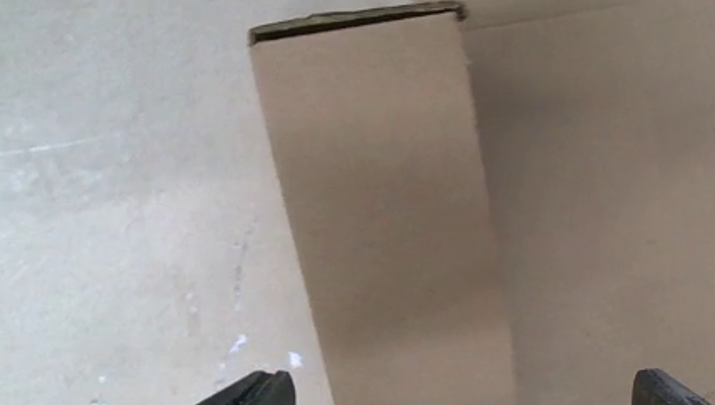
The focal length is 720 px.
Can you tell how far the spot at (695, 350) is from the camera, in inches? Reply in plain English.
The spot at (695, 350) is at a depth of 11.6 inches.
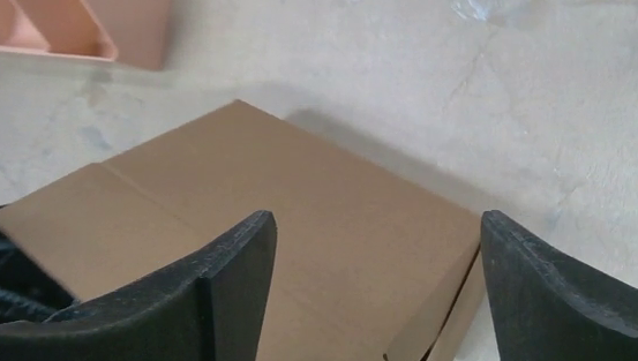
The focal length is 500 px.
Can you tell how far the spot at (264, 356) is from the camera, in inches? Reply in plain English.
The spot at (264, 356) is at a depth of 7.0 inches.
